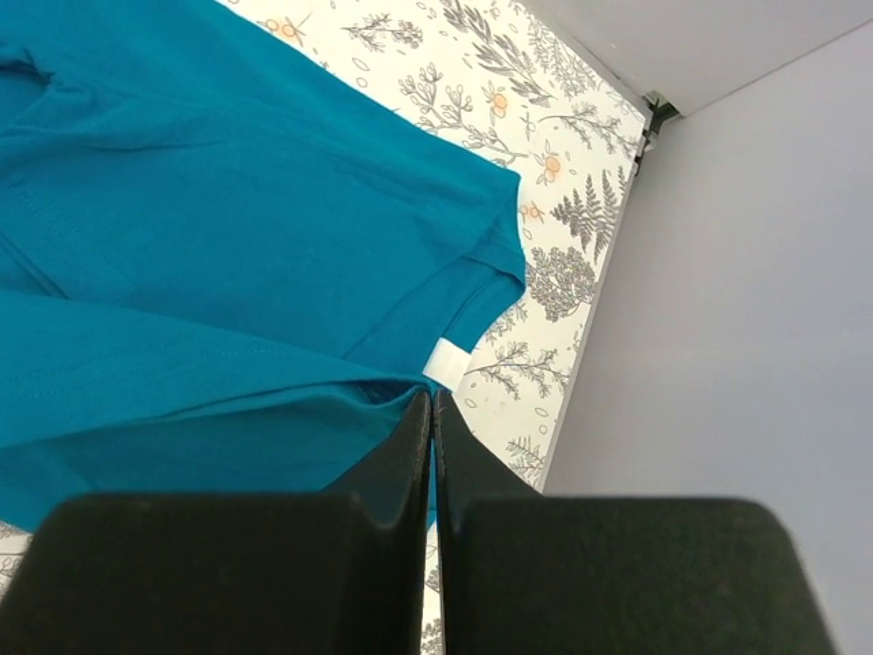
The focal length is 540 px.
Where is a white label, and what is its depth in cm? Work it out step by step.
Location: (446, 365)
Endpoints: (431, 356), (464, 373)
Apparent span = √((464 − 431)² + (373 − 356)²) = 37 px
Actual span ≈ 2.3 cm
Depth = focal length × actual span ÷ apparent span = 540 × 2.3 ÷ 37 = 33.6 cm
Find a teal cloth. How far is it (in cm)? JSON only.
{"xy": [243, 253], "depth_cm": 26.7}
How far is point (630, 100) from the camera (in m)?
0.446
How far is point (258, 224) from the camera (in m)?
0.272
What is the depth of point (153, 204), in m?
0.249
